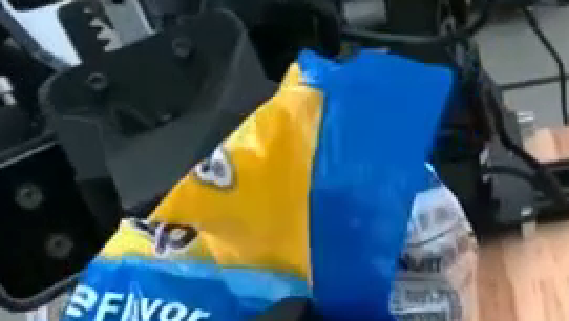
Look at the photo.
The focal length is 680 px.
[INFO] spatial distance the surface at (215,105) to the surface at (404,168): 8.0cm
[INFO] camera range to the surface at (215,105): 17.4cm
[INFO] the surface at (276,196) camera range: 11.3cm
